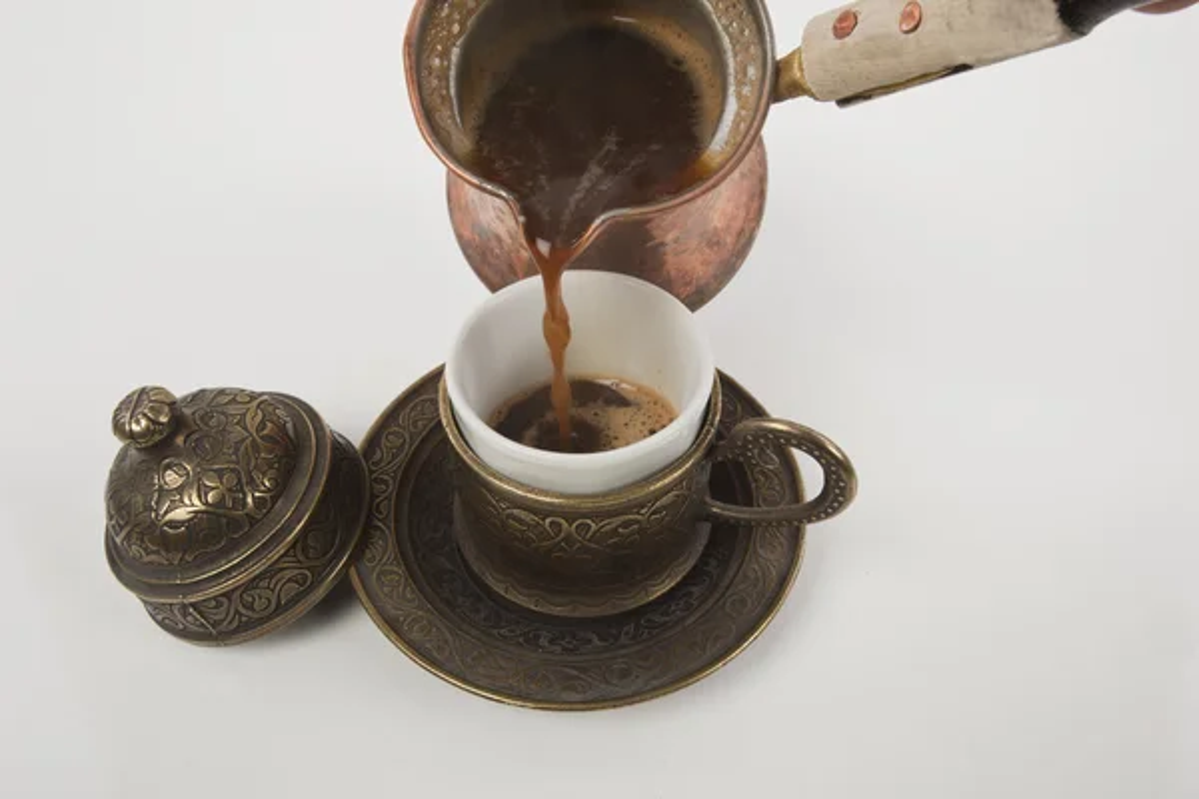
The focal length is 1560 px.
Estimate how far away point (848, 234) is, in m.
0.516
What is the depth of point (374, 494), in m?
0.405
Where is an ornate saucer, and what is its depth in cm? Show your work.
Position in the image: (546, 644)
Edge pixels: (358, 560), (778, 604)
Apparent span = √((778 - 358)² + (604 - 560)²) = 422 px
Physical span ≈ 10.4 cm
Distance = focal length × physical span / apparent span = 1560 × 10.4 / 422 = 38.4 cm
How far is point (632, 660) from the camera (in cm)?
37.1
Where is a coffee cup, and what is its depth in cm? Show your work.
Position in the image: (620, 488)
Edge pixels: (440, 404), (832, 516)
Apparent span = √((832 - 440)² + (516 - 404)²) = 408 px
Physical span ≈ 9.8 cm
Distance = focal length × physical span / apparent span = 1560 × 9.8 / 408 = 37.5 cm
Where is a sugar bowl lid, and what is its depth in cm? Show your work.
Position in the image: (228, 510)
Edge pixels: (110, 472), (352, 548)
Apparent span = √((352 - 110)² + (548 - 472)²) = 254 px
Physical span ≈ 6.1 cm
Distance = focal length × physical span / apparent span = 1560 × 6.1 / 254 = 37.5 cm
